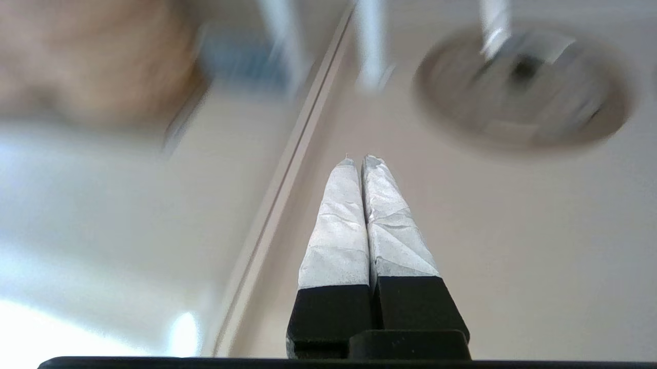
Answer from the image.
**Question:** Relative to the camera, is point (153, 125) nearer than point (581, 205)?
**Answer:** No

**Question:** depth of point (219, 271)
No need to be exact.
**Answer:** 42 cm

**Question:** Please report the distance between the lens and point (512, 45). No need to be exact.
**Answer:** 56 cm

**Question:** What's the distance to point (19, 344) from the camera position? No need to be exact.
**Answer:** 39 cm

